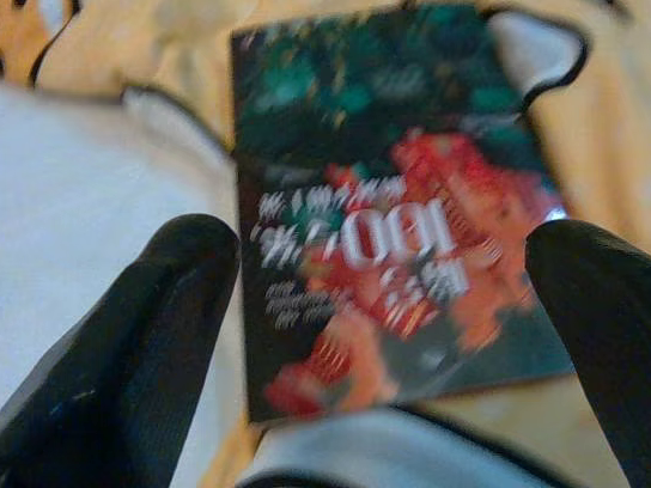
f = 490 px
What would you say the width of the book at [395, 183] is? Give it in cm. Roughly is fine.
14 centimetres

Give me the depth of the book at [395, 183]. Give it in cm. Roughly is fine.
22 centimetres

